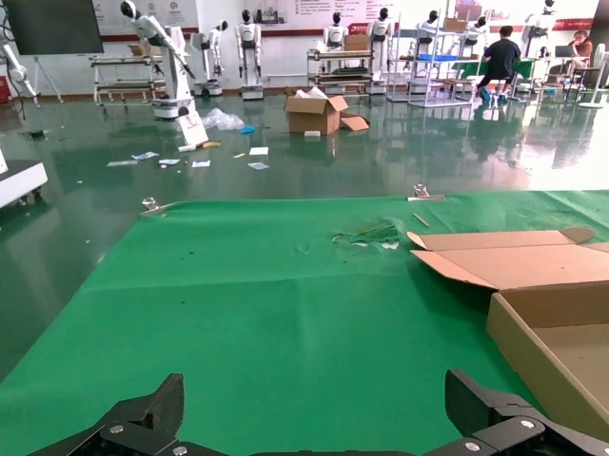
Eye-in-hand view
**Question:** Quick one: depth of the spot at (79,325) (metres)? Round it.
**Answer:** 0.45

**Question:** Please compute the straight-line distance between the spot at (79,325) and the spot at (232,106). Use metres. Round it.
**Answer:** 5.19

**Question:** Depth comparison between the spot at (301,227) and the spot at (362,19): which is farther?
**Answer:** spot at (362,19)

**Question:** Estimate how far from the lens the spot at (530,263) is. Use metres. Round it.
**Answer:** 0.50

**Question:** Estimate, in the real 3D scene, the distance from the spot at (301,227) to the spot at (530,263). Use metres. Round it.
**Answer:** 0.36

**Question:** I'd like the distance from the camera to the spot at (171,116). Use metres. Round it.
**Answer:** 4.75

